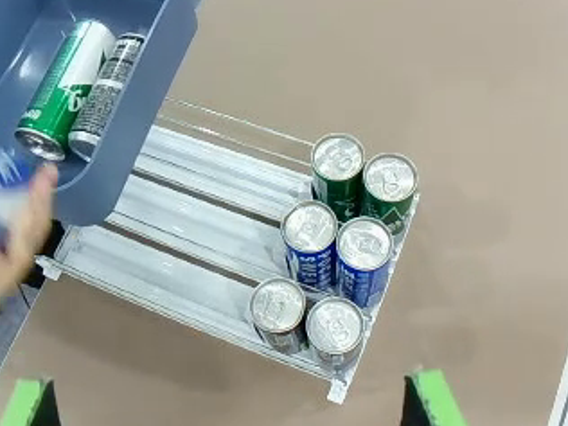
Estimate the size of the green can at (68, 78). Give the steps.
True size ≈ 13.6 cm
Opposite edges: (35, 153), (94, 21)
Apparent size = √((94 - 35)² + (153 - 21)²) = 145 px
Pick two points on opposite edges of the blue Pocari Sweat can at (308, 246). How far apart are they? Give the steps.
True size ≈ 4.2 cm
Opposite edges: (286, 246), (333, 246)
Apparent size = 333 - 286 = 47 px
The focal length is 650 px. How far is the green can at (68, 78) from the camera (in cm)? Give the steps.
Distance = focal length × true size / apparent size = 650 × 13.6 / 145 = 61.0 cm
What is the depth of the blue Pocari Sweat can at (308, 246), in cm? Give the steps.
Distance = focal length × true size / apparent size = 650 × 4.2 / 47 = 58.1 cm
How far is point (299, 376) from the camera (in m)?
0.67
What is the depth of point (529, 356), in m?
0.64
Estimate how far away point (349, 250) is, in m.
0.57
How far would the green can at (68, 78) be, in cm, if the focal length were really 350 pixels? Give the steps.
Distance = focal length × true size / apparent size = 350 × 13.6 / 145 = 32.8 cm
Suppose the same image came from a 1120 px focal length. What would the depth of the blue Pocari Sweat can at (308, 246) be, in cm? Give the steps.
Distance = focal length × true size / apparent size = 1120 × 4.2 / 47 = 100.1 cm
